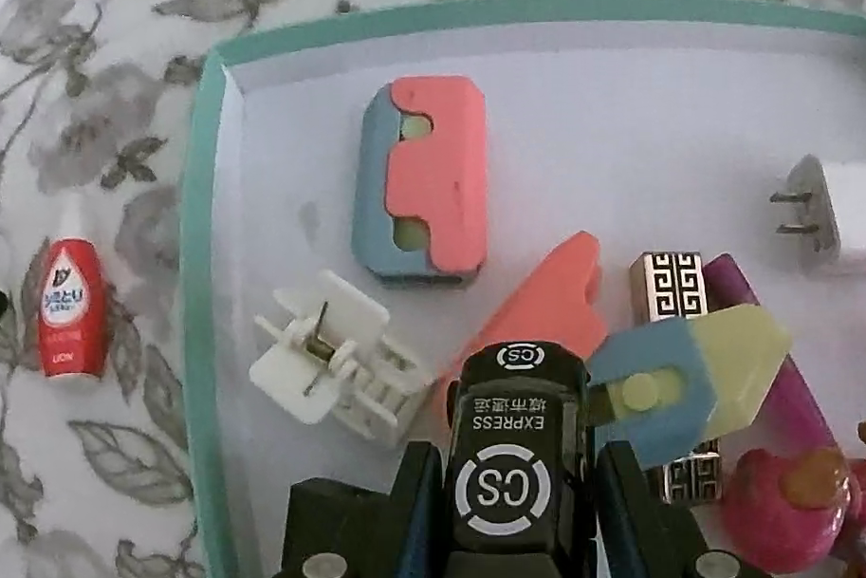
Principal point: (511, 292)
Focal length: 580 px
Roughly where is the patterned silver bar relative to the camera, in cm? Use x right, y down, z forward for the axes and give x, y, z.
(5.0, -0.8, 17.9)
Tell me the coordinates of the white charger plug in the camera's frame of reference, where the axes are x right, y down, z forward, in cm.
(12.2, -3.2, 17.9)
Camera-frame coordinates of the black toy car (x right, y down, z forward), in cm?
(0.1, 3.3, 10.1)
